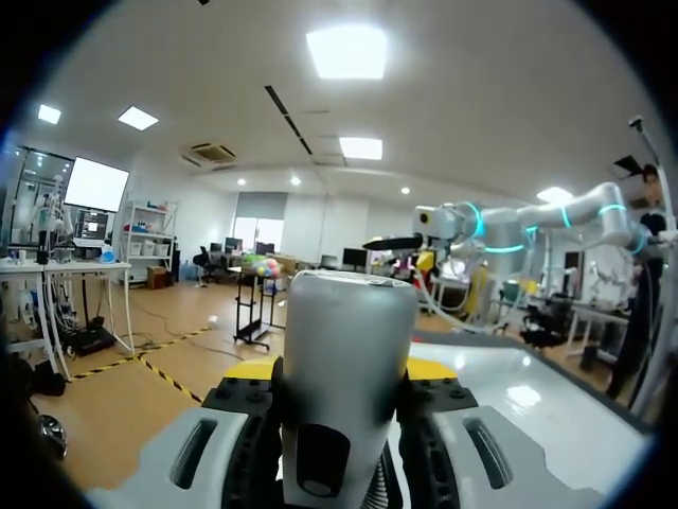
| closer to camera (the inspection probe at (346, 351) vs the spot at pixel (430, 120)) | inspection probe at (346, 351) |
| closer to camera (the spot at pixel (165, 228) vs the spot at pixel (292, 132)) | spot at pixel (292, 132) |
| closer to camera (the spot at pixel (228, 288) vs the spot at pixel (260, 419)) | spot at pixel (260, 419) |
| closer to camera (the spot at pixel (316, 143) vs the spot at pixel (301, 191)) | spot at pixel (316, 143) |
